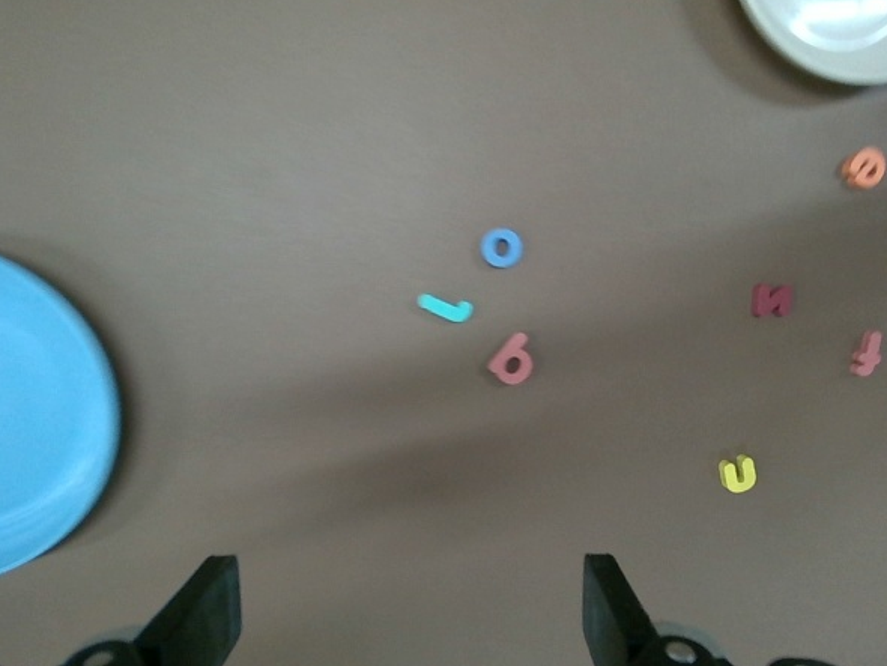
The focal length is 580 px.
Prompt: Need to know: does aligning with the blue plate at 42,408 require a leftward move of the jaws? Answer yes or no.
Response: Yes

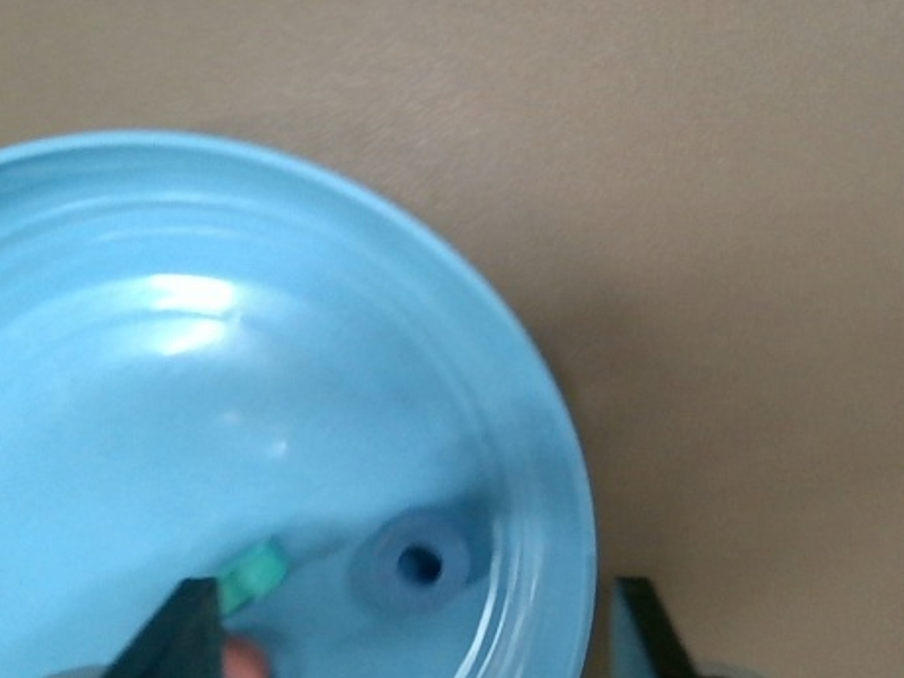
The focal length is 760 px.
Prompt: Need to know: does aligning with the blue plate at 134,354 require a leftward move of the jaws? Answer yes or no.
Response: Yes

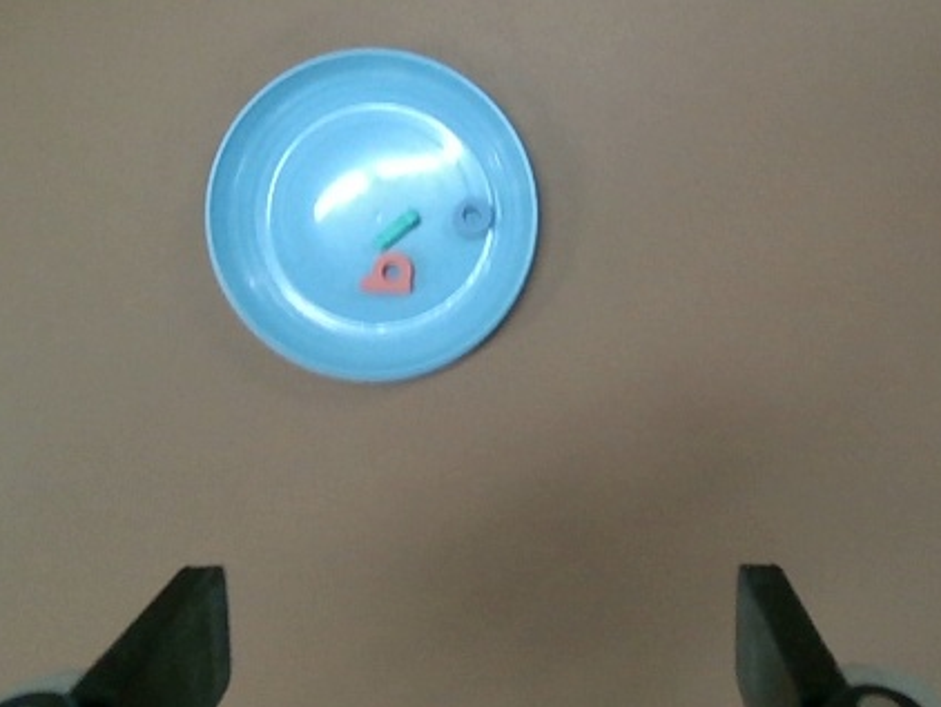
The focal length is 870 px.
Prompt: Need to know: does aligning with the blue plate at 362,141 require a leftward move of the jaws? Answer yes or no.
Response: Yes

